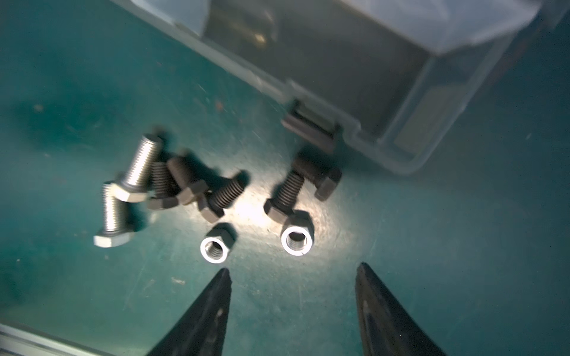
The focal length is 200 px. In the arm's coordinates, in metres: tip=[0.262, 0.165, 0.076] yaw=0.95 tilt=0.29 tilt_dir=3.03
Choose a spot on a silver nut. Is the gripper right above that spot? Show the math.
Silver nut: at (297, 235)
Where the gripper would land: (295, 230)
Gap right in the picture ≈ 0.001 m
Gap up in the picture ≈ -0.009 m
Picture right, in the arm's axes = (cos(yaw), sin(yaw)) = (cos(0.95), sin(0.95)) = (0.582, 0.813)
Picture up, in the arm's axes = (-sin(yaw), cos(yaw)) = (-0.813, 0.582)
Move = gap right × picture right + gap up × picture up = 0.001 × (0.582, 0.813) + (-0.009) × (-0.813, 0.582) = (0.008, -0.004) m
Goal = tip + move = (0.262, 0.165) + (0.008, -0.004) = (0.270, 0.161) m
Length of the move = √(0.008² + (-0.004)²) = 0.009 m
Lined up (within 0.02 m)? 0.009 < 0.02, so yes
